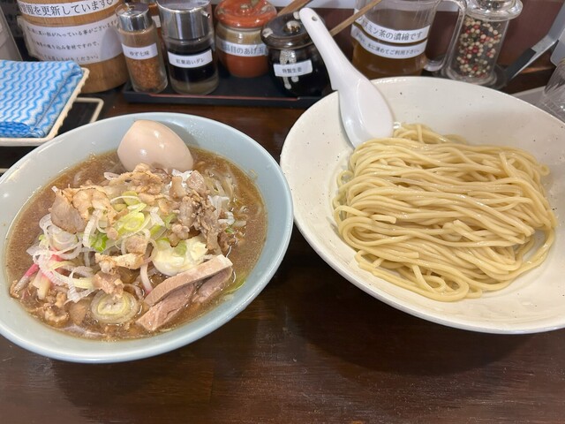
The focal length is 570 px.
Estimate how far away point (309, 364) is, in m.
0.38
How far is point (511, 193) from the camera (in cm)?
44.0
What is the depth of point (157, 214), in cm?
38.2
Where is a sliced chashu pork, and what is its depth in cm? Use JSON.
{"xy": [184, 291], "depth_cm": 36.6}
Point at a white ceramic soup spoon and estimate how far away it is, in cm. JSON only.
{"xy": [350, 87], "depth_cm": 49.8}
